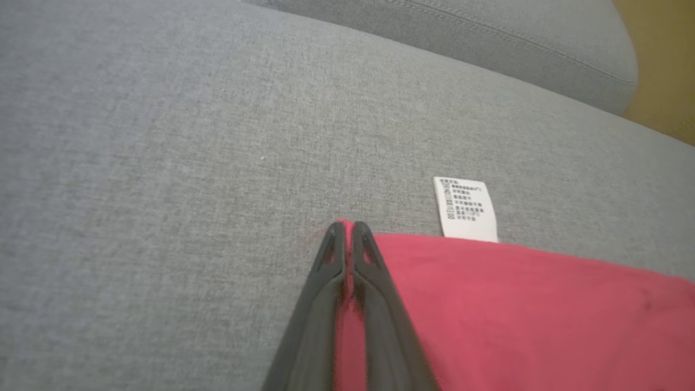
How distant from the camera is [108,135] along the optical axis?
96 mm

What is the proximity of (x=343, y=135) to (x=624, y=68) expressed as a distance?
47.1 centimetres

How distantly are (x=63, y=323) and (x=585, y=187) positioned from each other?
9.45 inches

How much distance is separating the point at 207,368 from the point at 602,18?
0.549 metres

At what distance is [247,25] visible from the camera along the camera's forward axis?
0.461 ft

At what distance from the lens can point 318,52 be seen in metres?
0.144

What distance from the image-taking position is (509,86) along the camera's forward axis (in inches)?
6.88

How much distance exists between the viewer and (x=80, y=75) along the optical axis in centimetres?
10.2

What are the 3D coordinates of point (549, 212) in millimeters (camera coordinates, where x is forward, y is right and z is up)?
(135, 104, -3)

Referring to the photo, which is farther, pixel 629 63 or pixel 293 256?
pixel 629 63

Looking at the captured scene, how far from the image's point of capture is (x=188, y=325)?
0.079m

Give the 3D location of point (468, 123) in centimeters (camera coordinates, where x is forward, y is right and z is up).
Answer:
(14.8, 6.8, 4.8)

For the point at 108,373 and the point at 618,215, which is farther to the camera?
the point at 618,215

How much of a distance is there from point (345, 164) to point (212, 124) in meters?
0.058

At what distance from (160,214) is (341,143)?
0.076 metres

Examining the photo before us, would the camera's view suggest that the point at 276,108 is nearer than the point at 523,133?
Yes

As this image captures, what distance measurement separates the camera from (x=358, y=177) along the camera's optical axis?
0.116 m

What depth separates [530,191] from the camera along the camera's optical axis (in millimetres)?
138

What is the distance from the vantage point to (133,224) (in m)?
0.086

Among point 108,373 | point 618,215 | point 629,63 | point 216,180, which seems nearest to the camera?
point 108,373

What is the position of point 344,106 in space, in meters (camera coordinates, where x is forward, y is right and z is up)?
(0.131, -0.001, 0.050)

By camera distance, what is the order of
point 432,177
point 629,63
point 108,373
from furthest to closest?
point 629,63, point 432,177, point 108,373
